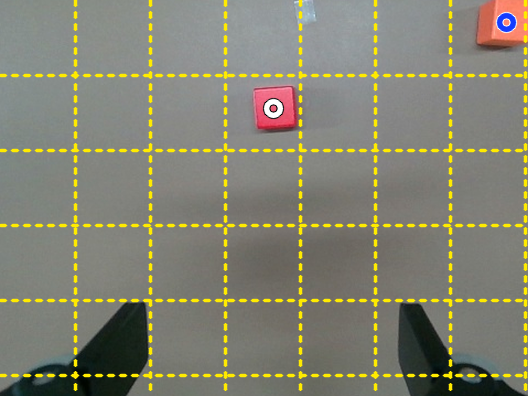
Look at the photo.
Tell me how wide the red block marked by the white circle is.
0.053 meters.
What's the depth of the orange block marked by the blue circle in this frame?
0.494 meters.
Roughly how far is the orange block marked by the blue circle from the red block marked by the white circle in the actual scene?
0.289 meters.
